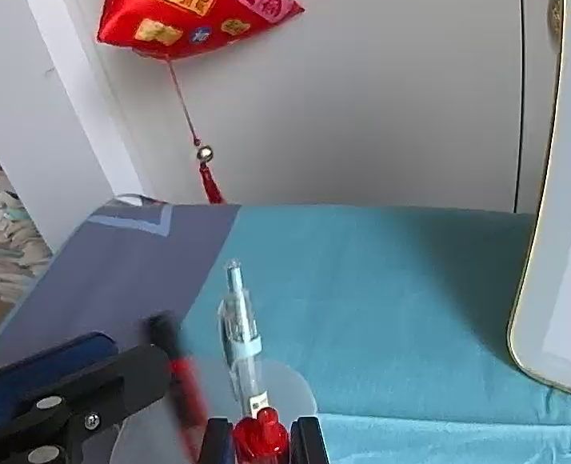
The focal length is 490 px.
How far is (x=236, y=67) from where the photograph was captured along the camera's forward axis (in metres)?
0.560

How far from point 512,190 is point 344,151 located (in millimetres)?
209

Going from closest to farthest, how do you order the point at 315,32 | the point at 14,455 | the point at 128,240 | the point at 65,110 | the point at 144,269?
the point at 14,455
the point at 144,269
the point at 128,240
the point at 315,32
the point at 65,110

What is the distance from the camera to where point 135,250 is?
1.319 feet

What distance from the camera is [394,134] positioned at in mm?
555

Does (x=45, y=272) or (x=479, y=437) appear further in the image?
(x=45, y=272)

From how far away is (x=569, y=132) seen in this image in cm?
20.3

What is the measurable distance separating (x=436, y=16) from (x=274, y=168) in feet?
0.942

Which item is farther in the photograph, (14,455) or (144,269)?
(144,269)

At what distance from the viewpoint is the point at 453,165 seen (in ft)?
1.822

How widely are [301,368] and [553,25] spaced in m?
0.412

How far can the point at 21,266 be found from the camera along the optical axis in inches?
42.80

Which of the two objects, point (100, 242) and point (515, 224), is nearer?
point (515, 224)

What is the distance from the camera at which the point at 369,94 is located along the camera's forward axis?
1.750 feet

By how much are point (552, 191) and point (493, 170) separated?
13.80 inches

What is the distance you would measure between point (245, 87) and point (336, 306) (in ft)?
1.165

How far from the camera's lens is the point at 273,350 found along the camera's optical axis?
0.290 metres

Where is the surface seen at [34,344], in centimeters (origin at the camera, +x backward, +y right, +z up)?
(-33.3, -19.1, -8.1)

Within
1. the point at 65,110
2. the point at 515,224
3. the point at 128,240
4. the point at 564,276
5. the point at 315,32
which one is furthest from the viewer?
the point at 65,110

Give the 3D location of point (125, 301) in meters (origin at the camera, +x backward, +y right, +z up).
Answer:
(-0.353, -0.120, -0.050)

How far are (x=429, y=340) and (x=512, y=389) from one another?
5.8 cm

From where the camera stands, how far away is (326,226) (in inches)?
14.68

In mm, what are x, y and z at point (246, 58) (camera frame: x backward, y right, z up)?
(-547, -43, 203)
